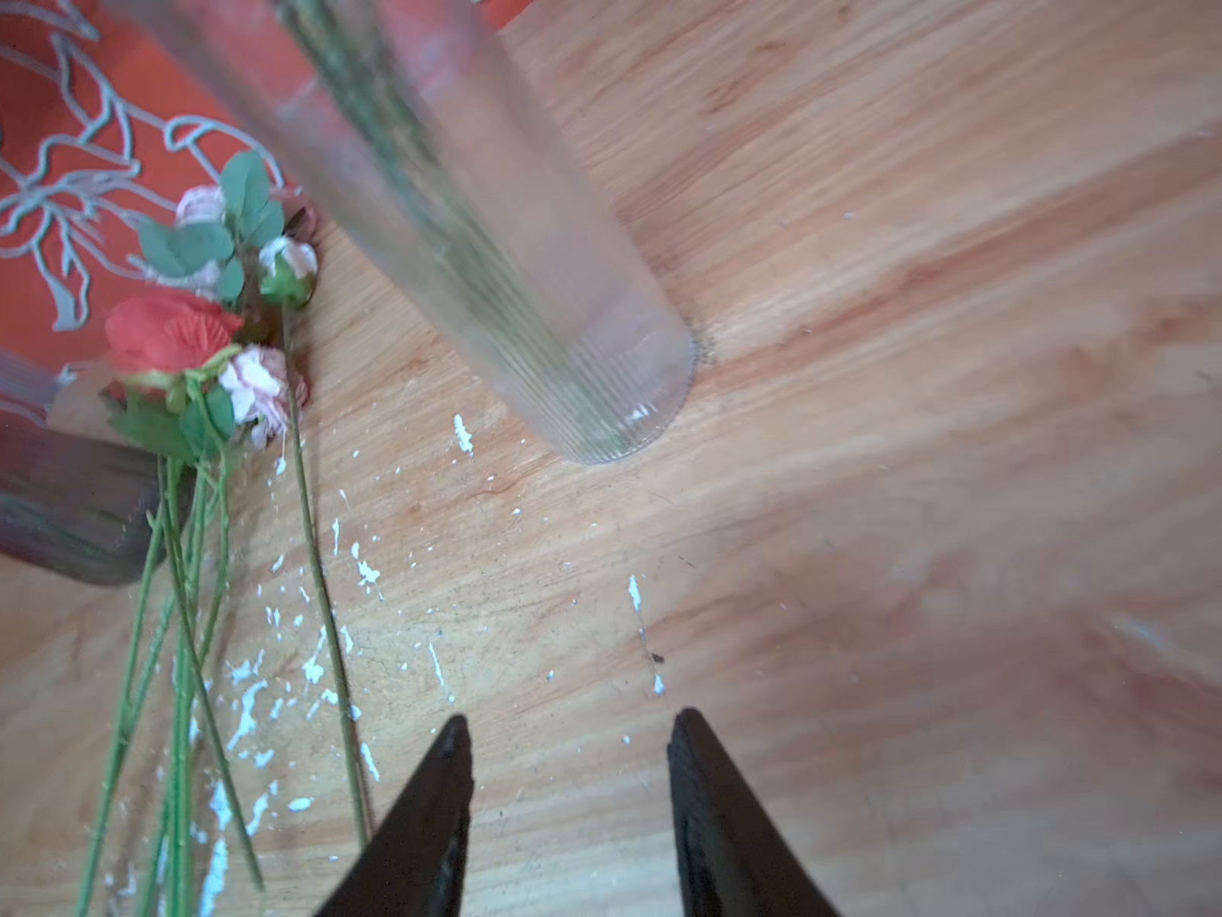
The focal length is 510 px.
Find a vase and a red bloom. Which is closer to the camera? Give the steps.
Vase: pixel (386, 97), depth ≈ 13.0 cm
Red bloom: pixel (166, 329), depth ≈ 34.9 cm
Depths: 13.0 < 34.9
Closer to the camera: vase
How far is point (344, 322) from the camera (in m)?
0.419
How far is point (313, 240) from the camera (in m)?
0.514
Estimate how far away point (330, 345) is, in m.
0.416
